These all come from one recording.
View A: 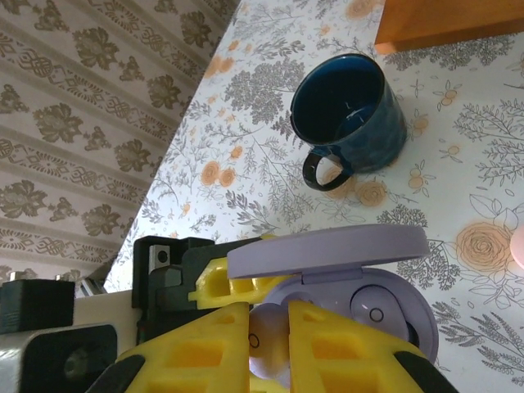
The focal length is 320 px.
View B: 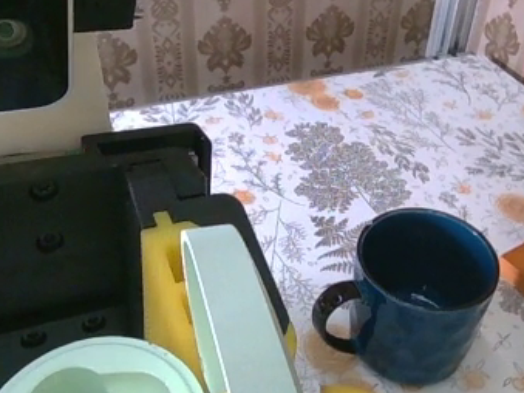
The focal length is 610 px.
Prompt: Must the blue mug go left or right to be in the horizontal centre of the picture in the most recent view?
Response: left

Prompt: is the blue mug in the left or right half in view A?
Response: right

